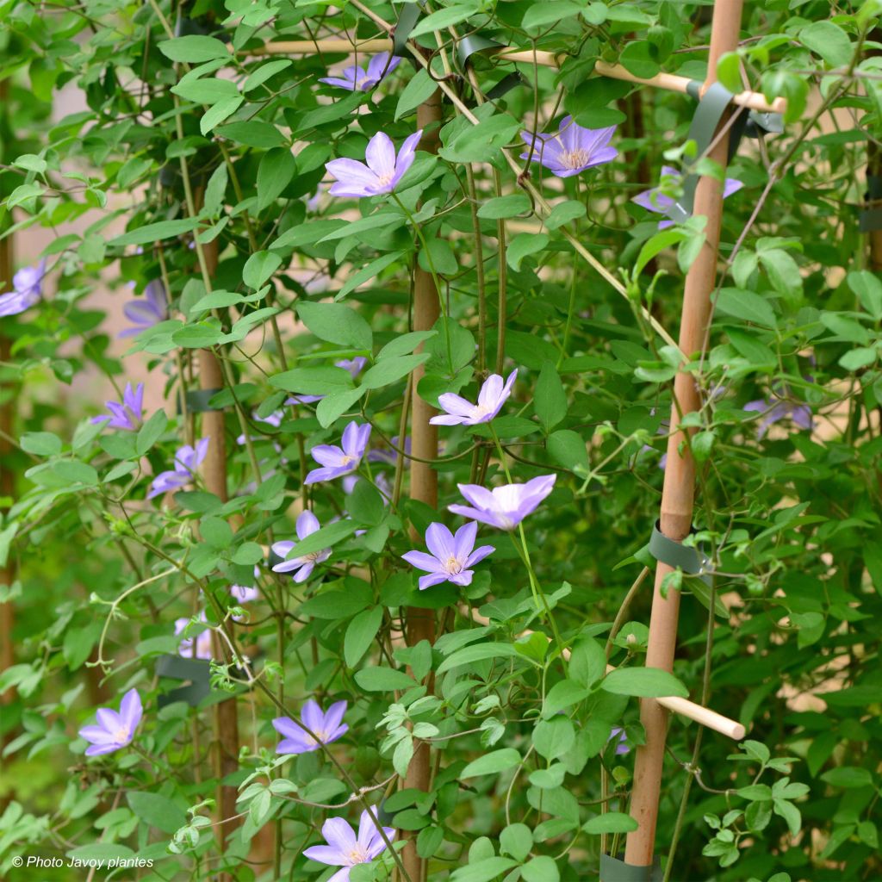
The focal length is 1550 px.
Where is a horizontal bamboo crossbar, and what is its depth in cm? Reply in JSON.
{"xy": [521, 59], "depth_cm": 95.5}
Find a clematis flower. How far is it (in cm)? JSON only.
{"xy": [667, 201], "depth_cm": 84.9}
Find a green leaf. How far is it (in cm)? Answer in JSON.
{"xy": [478, 655], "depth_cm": 84.9}
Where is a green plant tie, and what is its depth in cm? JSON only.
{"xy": [679, 555], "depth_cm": 88.1}
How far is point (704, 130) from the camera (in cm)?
84.2
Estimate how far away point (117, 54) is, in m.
1.253
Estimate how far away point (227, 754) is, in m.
1.326
